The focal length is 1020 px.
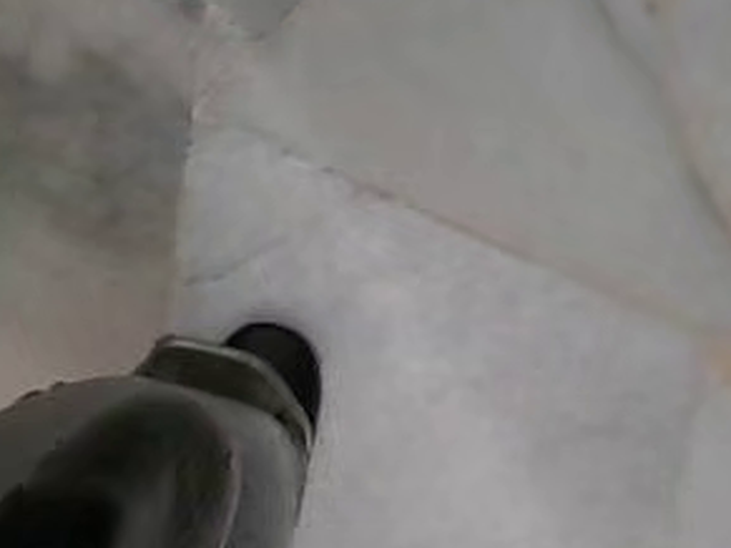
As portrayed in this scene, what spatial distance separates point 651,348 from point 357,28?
0.260 metres

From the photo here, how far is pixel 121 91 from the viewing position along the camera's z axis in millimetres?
614

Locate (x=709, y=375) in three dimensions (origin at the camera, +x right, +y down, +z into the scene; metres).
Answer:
(0.211, 0.063, 0.626)

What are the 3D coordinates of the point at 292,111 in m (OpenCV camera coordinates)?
(-0.043, -0.094, 0.617)

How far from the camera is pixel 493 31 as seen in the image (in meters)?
0.621

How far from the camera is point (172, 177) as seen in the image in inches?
24.21

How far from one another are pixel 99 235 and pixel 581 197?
0.950 feet

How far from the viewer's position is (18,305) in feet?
2.011

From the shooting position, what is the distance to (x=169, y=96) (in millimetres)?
615

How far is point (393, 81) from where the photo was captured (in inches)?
24.37

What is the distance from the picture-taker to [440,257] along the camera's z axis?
620 millimetres

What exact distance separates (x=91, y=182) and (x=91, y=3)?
0.103 metres

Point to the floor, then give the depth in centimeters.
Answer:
(543, 101), 62.2 centimeters

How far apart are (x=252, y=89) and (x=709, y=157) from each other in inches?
10.85

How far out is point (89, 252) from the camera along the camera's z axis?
614 mm
